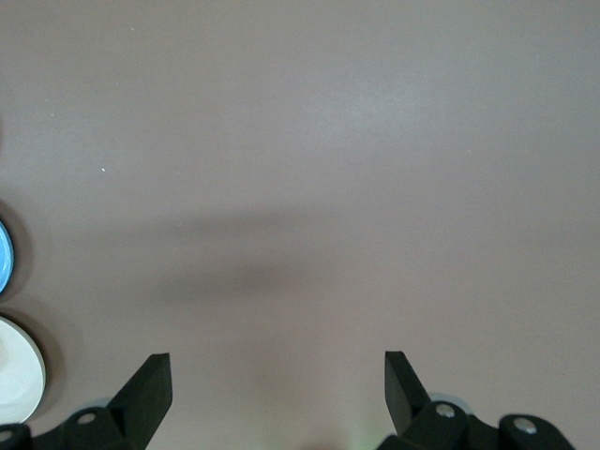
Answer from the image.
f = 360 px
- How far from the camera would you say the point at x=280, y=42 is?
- ~52 centimeters
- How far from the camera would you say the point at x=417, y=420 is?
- ~10 centimeters
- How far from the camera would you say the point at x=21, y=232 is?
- ~59 centimeters
